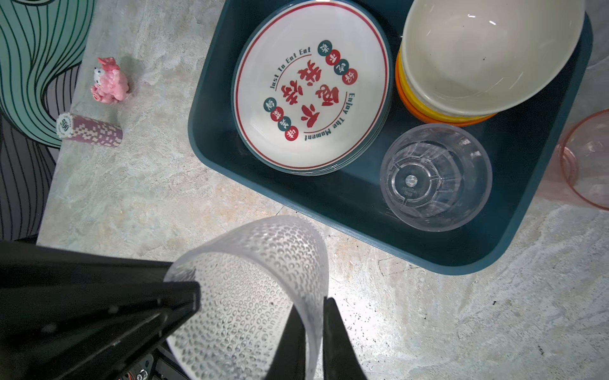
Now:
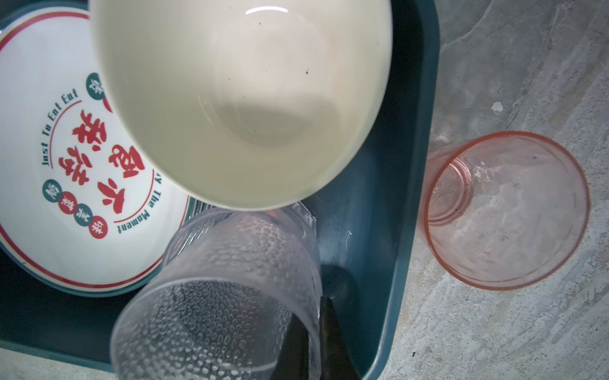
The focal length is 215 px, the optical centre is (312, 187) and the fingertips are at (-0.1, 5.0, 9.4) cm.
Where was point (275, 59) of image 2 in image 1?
[465, 48]
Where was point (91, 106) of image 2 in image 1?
[316, 59]
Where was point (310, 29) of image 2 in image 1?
[500, 35]
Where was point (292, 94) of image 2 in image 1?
[468, 71]
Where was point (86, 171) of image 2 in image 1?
[297, 97]
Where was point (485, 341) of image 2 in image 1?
[564, 310]
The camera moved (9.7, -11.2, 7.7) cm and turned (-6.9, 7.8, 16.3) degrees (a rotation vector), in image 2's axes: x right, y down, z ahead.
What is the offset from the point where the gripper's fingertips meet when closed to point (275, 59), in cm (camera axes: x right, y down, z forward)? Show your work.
In image 1: (465, 48)
Lens distortion: small
Corrected for the turn = (465, 48) rotated by (6.9, -7.8, -16.3) degrees = (389, -15)
Shift in x = 389 - 275 = 114 px
Pixels from centre = 389 - 312 = 77 px
Depth = (focal length * move right - pixels from centre * move ahead) / shift = (215 * 9.7 - 77 * 7.7) / 114 = (2085.5 - 592.9) / 114 = 1492.6 / 114 = 13.1 cm
Right of the camera ~ -2.3 cm
Down from the camera ~ -7.3 cm
From the fingertips = (right, down, depth) - fingertips = (-2.3, -7.3, 13.1) - (-0.1, 5.0, 9.4) = (-2.2, -12.3, 3.7) cm
Between the fingers? no
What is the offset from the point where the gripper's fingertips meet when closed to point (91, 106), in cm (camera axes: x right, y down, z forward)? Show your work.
In image 1: (316, 59)
Lens distortion: small
Corrected for the turn = (316, 59) rotated by (6.9, -7.8, -16.3) degrees = (242, 27)
Shift in x = 242 - 91 = 151 px
Pixels from centre = 242 - 312 = -70 px
Depth = (focal length * move right - pixels from centre * move ahead) / shift = (215 * 9.7 - (-70) * 7.7) / 151 = (2085.5 - (-539)) / 151 = 2624.5 / 151 = 17.4 cm
Right of the camera ~ -18.0 cm
Down from the camera ~ -6.1 cm
From the fingertips = (right, down, depth) - fingertips = (-18.0, -6.1, 17.4) - (-0.1, 5.0, 9.4) = (-17.9, -11.1, 8.0) cm
Between the fingers? no
